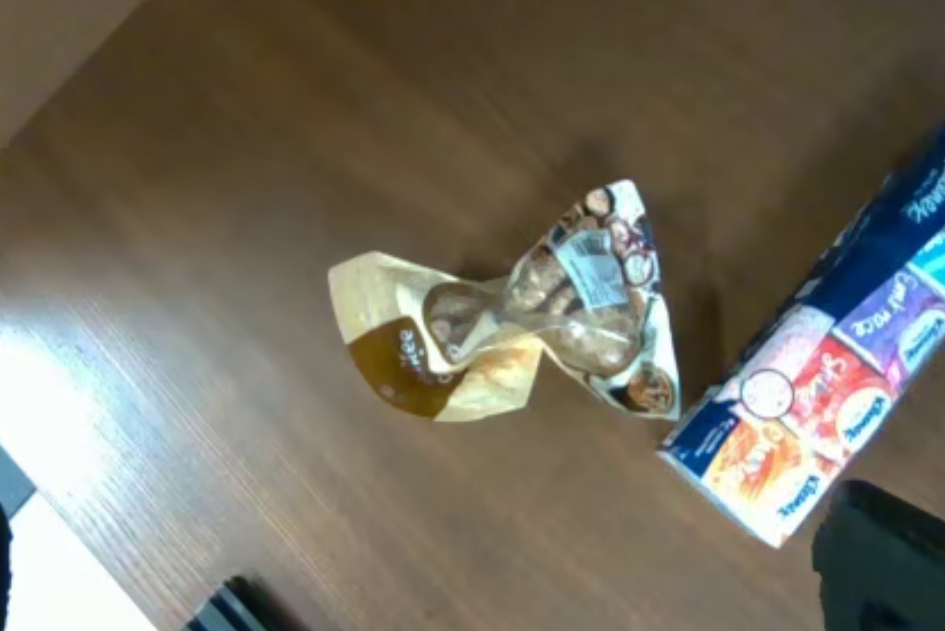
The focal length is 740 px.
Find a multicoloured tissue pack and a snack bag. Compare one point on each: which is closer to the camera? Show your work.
Multicoloured tissue pack: at (782, 424), depth: about 39.6 cm
Snack bag: at (449, 336), depth: about 44.3 cm
Compare the depths: 39.6 < 44.3
Closer to the camera: multicoloured tissue pack
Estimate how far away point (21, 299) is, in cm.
53.7
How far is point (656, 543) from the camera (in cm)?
44.7
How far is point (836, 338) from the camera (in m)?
0.400
